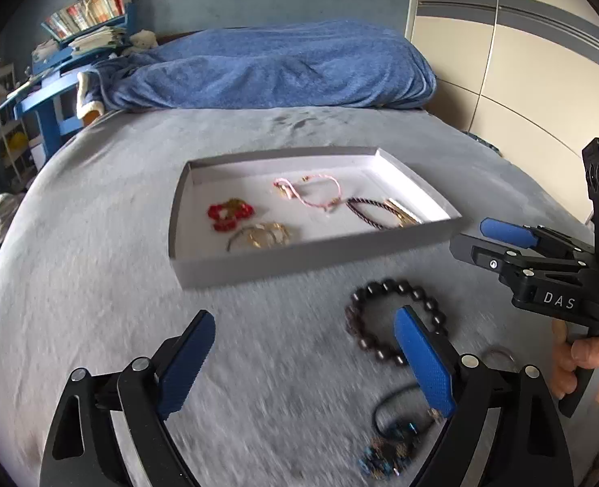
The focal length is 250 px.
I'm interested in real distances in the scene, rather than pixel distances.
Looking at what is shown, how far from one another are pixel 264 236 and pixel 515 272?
0.686 feet

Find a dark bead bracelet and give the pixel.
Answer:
(391,325)

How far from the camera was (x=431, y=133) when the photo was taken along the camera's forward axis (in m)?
0.64

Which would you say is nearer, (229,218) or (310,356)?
(310,356)

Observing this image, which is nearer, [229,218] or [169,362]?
[169,362]

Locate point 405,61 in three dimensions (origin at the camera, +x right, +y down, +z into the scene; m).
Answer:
(0.402, -0.705, 0.709)

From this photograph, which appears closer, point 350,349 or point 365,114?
point 350,349

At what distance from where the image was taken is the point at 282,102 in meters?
0.75

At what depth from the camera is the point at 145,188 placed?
1.007 feet

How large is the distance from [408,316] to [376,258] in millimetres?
136

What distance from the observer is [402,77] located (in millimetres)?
713

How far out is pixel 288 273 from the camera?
208 mm

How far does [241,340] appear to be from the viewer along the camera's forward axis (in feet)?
0.54

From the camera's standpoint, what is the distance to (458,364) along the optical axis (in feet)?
0.21

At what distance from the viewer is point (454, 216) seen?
23.2 centimetres

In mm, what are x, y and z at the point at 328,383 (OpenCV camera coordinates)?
(18, 92, 145)

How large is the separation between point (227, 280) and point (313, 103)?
777mm

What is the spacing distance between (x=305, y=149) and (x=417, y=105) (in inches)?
31.37
